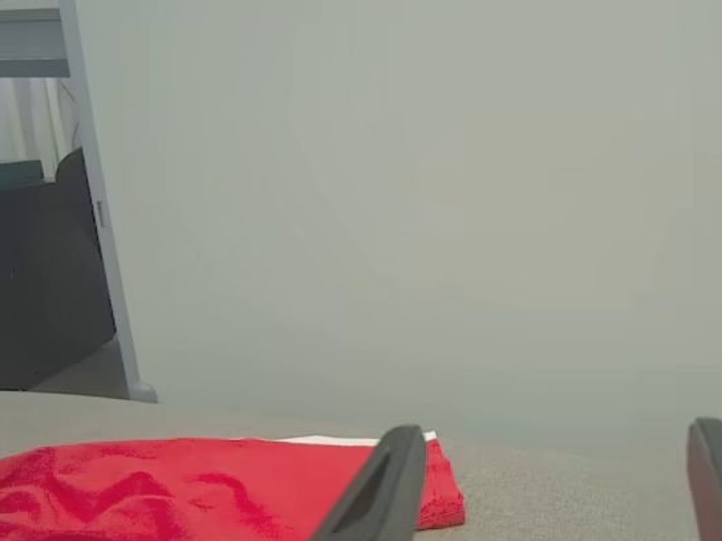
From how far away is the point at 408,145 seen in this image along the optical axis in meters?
0.848

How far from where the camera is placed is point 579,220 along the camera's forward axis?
30.17 inches

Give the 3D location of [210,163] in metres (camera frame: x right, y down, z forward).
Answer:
(-0.188, -0.134, 0.982)

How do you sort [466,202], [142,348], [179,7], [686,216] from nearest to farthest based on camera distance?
1. [686,216]
2. [466,202]
3. [179,7]
4. [142,348]

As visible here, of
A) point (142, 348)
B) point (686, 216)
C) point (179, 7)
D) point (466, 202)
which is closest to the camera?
point (686, 216)

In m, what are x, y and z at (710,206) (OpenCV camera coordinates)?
(0.389, -0.081, 0.695)

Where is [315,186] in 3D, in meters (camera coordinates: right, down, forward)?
(-0.053, -0.104, 0.916)

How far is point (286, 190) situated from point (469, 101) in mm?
273

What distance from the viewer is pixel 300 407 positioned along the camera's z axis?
990mm

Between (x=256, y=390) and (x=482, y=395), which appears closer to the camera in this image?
(x=482, y=395)

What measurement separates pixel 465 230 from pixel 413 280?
98 mm

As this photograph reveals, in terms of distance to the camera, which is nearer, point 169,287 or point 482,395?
point 482,395

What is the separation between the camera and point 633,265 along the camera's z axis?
2.440 ft

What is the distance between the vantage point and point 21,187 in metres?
1.869

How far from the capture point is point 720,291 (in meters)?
0.701

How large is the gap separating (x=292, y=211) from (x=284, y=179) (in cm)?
4.0

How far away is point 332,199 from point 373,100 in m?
0.135

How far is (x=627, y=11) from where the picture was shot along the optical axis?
0.706 meters

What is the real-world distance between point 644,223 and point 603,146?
0.100 metres

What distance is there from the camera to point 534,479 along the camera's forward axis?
453 millimetres

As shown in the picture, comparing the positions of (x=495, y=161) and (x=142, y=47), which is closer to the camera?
(x=495, y=161)

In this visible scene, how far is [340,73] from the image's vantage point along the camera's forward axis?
2.852ft

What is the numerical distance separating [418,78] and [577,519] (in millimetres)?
582
